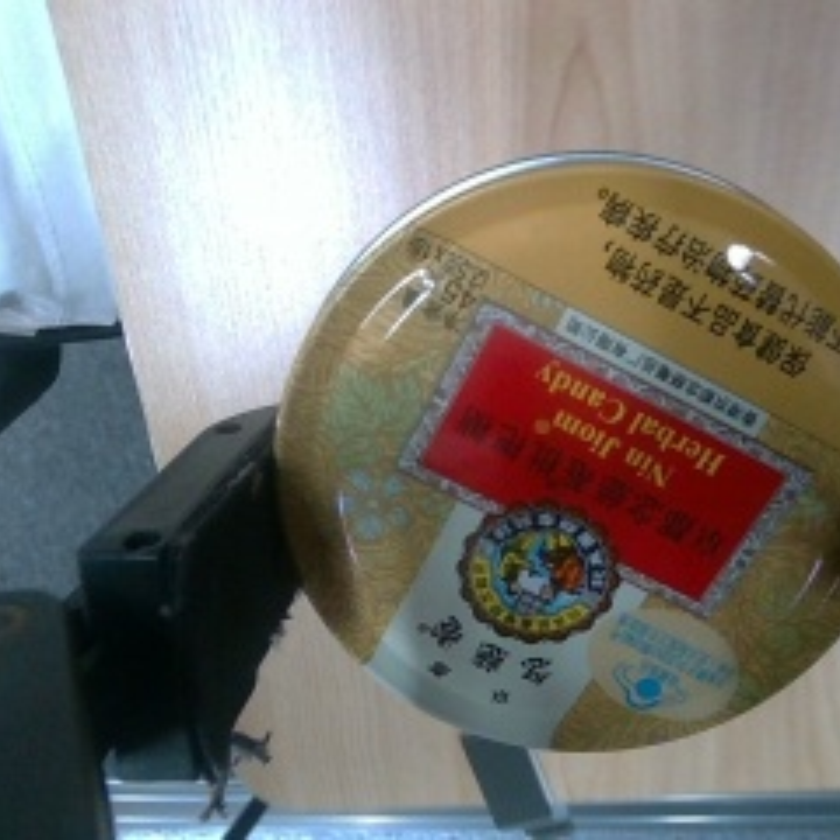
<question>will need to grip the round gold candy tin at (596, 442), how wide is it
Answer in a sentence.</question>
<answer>The width of the round gold candy tin at (596, 442) is 65 millimeters.</answer>
